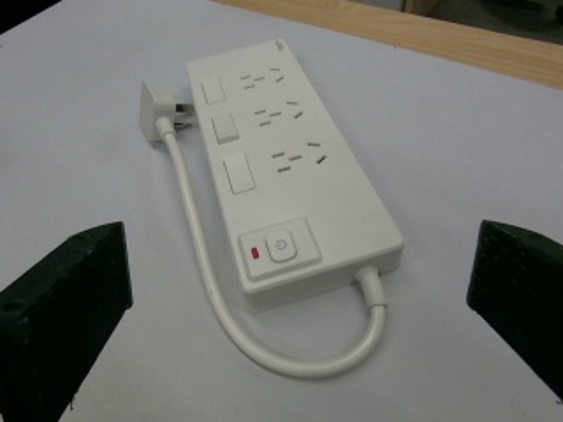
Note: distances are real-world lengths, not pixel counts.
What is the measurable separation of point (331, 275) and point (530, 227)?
0.398ft

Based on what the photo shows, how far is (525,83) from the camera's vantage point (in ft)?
0.973

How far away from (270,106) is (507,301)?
211 millimetres

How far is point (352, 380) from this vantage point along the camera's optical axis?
0.180m

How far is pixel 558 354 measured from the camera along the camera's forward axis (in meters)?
0.075

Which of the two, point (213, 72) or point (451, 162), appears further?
point (213, 72)

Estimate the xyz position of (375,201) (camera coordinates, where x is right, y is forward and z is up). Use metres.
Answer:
(0.051, 0.210, 0.005)

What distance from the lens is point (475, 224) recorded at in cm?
22.6

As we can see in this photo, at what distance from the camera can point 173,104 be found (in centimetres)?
26.9

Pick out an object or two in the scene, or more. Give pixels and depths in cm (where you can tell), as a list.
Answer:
- plug (157, 109): 26.5 cm
- cord (201, 254)

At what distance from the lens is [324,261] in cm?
19.1

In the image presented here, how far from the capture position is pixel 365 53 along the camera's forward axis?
337mm

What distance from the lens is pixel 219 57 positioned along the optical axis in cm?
31.1

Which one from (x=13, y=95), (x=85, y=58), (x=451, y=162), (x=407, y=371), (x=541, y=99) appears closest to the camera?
(x=407, y=371)

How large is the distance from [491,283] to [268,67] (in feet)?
0.816

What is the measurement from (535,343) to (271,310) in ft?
0.454

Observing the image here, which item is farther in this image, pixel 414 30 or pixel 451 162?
pixel 414 30

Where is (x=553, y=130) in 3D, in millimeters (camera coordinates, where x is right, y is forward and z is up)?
(184, 266, 54)
